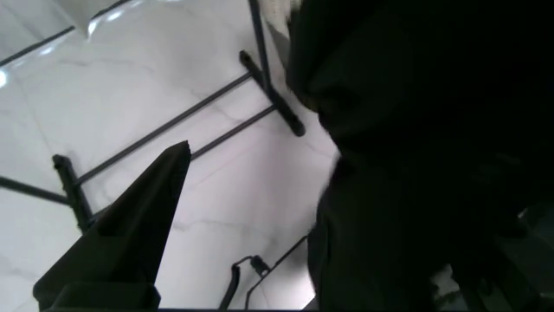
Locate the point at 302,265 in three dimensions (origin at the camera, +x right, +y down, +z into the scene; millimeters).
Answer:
(54, 213, 552)

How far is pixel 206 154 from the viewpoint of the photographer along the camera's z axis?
0.93 metres

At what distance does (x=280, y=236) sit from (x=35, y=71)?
1.16 meters

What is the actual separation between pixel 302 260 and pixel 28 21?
53.46 inches

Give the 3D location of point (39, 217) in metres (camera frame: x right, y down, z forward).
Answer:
(-0.744, 0.189, 0.876)

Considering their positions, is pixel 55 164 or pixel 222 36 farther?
pixel 222 36

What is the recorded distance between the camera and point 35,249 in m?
0.84

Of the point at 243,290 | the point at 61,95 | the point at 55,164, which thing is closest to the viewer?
the point at 243,290

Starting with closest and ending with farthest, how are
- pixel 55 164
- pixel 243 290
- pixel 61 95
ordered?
pixel 243 290
pixel 55 164
pixel 61 95

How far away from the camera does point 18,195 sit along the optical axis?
0.91 metres

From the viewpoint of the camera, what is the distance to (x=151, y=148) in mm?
951

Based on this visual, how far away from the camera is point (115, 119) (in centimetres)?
100.6

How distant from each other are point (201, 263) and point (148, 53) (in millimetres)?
845

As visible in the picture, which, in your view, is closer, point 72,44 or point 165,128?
point 165,128

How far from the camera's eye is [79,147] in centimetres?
96.7

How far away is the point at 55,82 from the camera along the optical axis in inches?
42.64

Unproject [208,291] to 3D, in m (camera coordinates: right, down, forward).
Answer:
(-0.184, 0.371, 0.771)

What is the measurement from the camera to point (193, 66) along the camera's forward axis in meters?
1.08

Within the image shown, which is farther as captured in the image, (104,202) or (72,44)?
(72,44)

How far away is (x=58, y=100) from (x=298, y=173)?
94.4 cm

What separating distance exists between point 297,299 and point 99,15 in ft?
4.49

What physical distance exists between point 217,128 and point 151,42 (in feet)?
1.69

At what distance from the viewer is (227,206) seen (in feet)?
2.83
